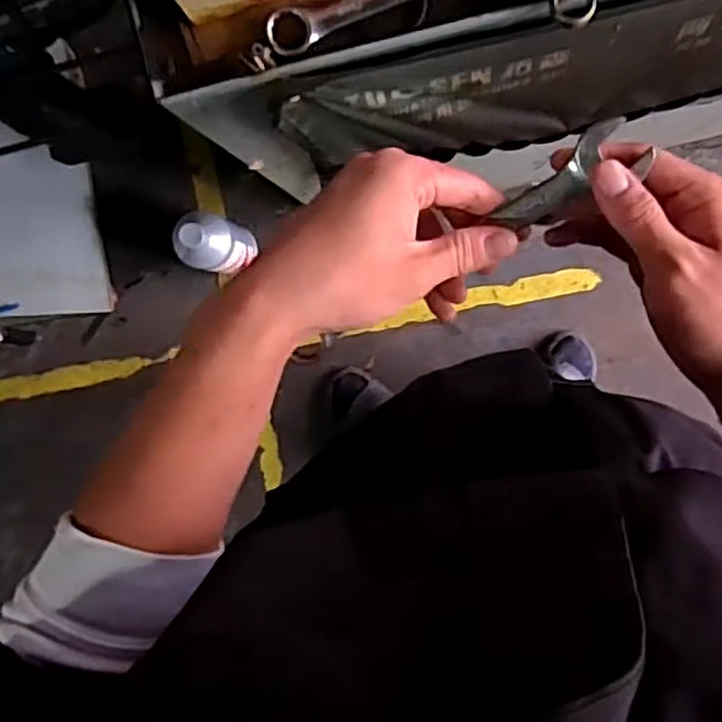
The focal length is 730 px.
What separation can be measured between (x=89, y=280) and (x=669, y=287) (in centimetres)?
111.3

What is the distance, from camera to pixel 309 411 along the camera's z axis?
1.48 metres

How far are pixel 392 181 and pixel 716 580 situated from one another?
0.689 ft

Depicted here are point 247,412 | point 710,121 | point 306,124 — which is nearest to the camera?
point 247,412

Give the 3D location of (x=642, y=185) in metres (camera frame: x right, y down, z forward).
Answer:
(0.132, -0.082, 0.326)

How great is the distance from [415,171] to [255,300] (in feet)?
0.30

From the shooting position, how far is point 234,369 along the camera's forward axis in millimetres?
328

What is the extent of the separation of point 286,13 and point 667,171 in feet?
0.83

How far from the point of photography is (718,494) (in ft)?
0.94

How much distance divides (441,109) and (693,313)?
0.918 ft

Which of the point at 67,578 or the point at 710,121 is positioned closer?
the point at 67,578

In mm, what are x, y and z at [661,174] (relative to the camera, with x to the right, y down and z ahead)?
(145, -90, 335)

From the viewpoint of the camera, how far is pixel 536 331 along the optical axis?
143.2 centimetres

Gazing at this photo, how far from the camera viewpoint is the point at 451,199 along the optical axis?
0.35 metres

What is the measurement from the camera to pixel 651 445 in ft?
1.46

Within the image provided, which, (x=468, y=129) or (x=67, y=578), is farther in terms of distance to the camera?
(x=468, y=129)

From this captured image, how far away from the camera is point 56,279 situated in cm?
117.1

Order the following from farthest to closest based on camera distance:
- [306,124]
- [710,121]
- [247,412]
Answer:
[710,121]
[306,124]
[247,412]

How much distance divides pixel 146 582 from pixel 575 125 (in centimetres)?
48.4

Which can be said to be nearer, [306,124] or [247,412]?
[247,412]

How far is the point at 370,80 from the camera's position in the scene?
47.3cm

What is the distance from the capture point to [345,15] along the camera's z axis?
17.35 inches

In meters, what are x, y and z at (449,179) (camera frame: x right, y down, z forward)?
(0.043, -0.086, 0.340)
